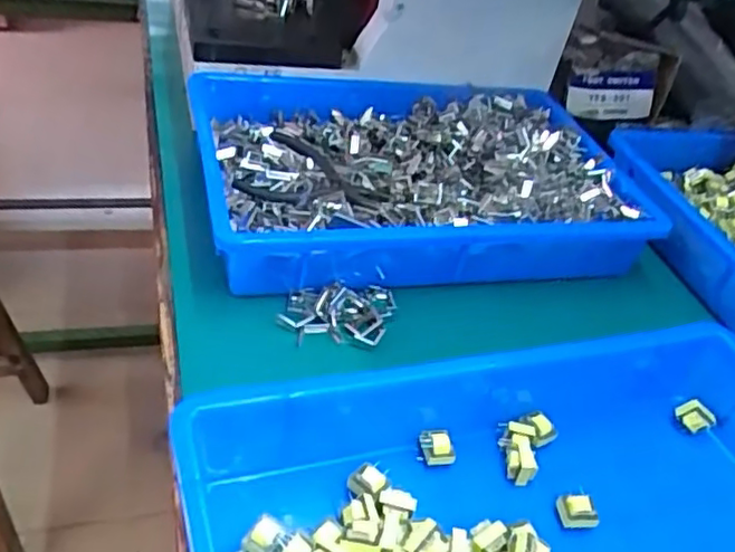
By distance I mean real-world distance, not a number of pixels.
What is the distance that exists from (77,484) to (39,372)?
218 millimetres

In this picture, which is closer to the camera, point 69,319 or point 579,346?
point 579,346

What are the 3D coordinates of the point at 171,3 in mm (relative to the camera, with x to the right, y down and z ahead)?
(-245, -340, 872)

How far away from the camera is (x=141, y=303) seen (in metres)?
1.511

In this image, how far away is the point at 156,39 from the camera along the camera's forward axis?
2.599ft

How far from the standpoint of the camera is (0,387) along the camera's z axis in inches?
48.69

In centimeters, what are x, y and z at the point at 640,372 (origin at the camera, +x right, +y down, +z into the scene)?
(18.7, 6.6, 47.8)

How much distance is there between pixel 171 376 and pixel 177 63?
43.5 centimetres

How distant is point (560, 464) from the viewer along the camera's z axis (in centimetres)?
42.7

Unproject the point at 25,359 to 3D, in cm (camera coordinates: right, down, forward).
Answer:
(-56.8, 13.8, 115.7)

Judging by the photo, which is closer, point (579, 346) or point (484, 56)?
point (579, 346)

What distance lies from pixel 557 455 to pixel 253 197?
0.282 metres

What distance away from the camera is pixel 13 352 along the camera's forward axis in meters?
1.128

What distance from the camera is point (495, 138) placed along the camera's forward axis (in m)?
0.648

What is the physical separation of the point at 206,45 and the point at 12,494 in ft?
2.619

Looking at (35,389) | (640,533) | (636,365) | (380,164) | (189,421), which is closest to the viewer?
(189,421)

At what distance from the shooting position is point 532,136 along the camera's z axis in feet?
2.081

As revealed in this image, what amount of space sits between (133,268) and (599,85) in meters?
1.143

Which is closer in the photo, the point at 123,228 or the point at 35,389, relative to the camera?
the point at 35,389

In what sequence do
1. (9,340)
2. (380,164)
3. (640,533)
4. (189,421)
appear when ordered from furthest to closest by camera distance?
(9,340), (380,164), (640,533), (189,421)

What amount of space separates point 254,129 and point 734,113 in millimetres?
480

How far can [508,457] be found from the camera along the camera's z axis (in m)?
0.415

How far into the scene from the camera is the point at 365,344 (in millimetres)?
487
